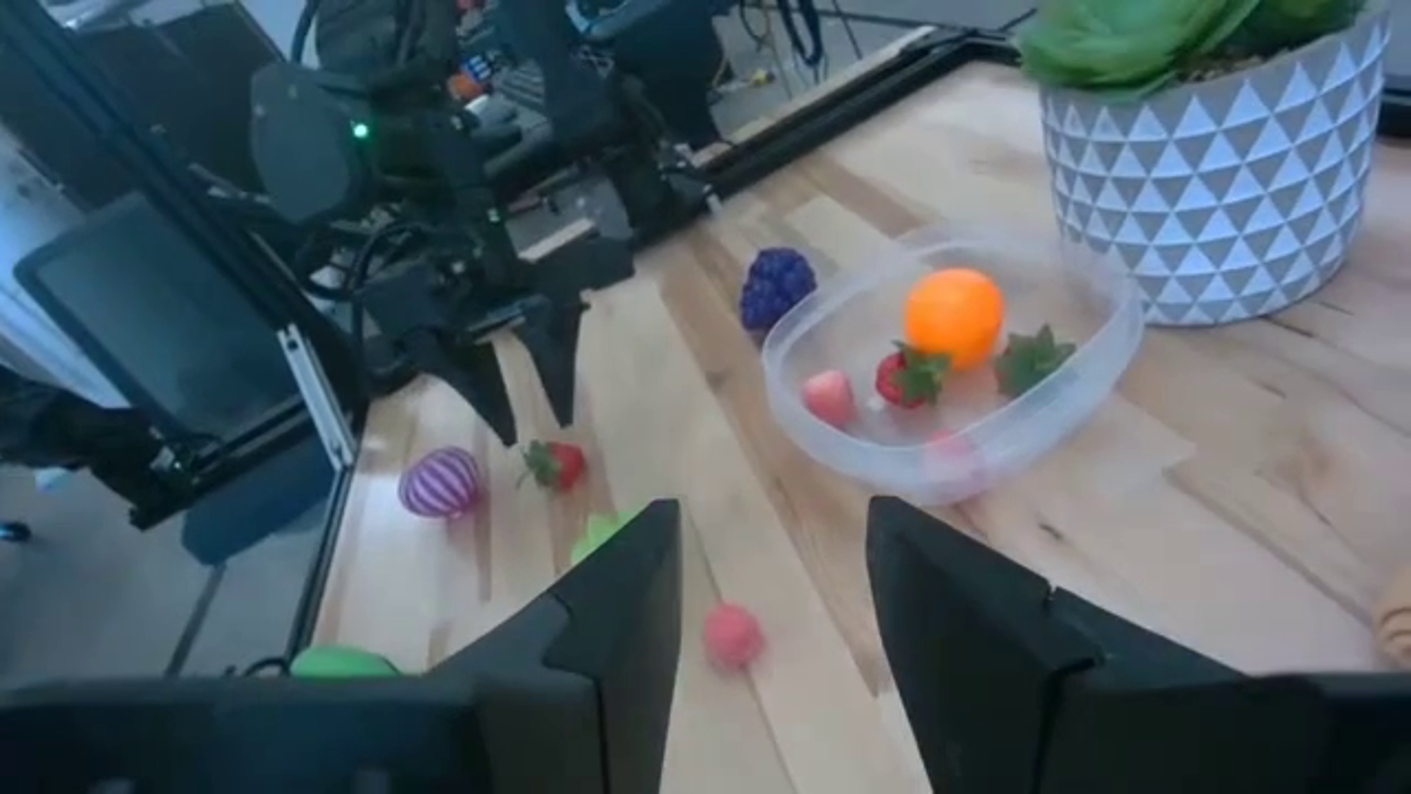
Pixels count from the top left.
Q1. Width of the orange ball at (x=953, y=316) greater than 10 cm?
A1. No.

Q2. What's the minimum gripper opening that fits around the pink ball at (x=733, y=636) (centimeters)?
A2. Roughly 2.6 cm.

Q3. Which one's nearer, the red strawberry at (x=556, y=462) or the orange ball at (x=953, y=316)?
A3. The orange ball.

